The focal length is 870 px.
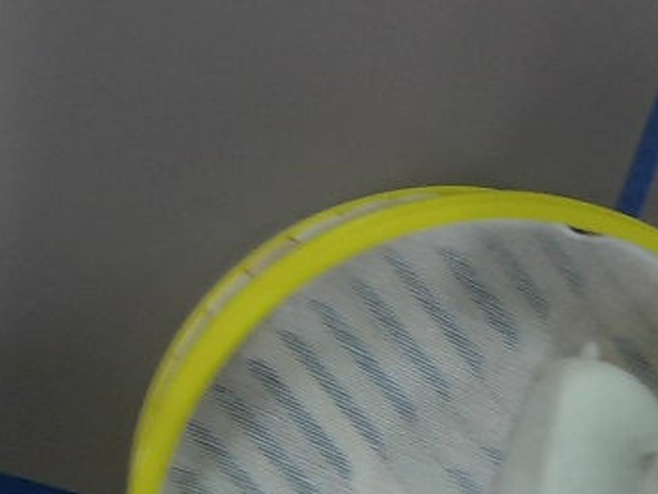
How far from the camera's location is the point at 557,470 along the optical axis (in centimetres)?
27.4

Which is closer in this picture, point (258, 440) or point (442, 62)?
point (258, 440)

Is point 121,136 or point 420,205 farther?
point 121,136

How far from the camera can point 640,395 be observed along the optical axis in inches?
11.09

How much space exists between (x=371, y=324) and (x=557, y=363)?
0.208 ft

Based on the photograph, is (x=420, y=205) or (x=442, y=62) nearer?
(x=420, y=205)

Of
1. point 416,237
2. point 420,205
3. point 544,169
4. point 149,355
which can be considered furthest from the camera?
point 544,169

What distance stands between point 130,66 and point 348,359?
118 mm

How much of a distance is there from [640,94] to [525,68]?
1.72 inches

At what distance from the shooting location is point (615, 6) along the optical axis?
12.25 inches

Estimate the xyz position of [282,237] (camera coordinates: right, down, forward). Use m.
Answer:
(-0.015, -0.003, 0.287)

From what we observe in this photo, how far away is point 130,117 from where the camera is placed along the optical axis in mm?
284

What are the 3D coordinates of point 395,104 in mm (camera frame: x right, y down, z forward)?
(23, -48, 299)

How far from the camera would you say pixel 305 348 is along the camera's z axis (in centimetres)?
26.9

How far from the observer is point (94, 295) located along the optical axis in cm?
28.6

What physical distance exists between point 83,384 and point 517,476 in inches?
5.75

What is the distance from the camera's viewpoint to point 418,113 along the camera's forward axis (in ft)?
0.987

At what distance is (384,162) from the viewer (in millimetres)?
300

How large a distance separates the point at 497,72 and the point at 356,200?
0.066 meters

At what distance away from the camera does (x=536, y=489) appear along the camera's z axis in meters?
0.275

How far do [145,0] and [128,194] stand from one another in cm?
6.2

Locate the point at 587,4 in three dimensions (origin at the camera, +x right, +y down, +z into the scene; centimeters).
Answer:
(8.9, -8.4, 30.9)

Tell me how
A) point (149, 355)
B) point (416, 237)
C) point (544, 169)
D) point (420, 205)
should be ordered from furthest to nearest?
point (544, 169) → point (149, 355) → point (416, 237) → point (420, 205)
